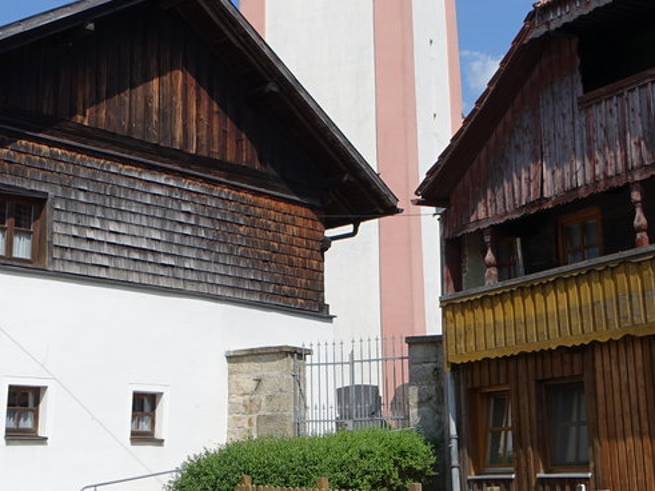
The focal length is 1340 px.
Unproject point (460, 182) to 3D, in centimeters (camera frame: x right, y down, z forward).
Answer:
(197, -94, 1982)

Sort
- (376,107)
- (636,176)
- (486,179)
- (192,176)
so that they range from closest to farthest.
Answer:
(636,176), (486,179), (192,176), (376,107)

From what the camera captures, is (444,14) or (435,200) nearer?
(435,200)

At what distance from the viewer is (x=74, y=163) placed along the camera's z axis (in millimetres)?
20703

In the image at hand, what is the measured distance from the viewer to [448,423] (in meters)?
18.3

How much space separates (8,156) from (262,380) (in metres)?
5.37

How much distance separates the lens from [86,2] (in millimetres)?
20203

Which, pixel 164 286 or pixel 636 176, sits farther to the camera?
pixel 164 286

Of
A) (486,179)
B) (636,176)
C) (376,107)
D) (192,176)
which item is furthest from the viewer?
(376,107)

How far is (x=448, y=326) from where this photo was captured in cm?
1866

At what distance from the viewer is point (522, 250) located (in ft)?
65.4

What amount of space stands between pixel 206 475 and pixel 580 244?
6079 millimetres

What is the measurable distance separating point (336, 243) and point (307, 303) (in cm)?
773

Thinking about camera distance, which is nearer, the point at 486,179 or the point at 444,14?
the point at 486,179

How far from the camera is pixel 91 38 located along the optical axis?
21156mm

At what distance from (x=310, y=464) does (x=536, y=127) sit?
5.51 meters

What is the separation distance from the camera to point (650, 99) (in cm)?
1629

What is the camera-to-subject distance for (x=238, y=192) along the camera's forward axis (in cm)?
2353

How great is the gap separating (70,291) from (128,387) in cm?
177

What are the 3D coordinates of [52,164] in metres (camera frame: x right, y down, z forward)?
(-4.16, -1.23, 20.38)

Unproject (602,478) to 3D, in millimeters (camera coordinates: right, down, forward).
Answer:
(3211, 2698, 16021)

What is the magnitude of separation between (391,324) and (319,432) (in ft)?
33.3

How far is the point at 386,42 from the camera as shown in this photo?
3225 centimetres
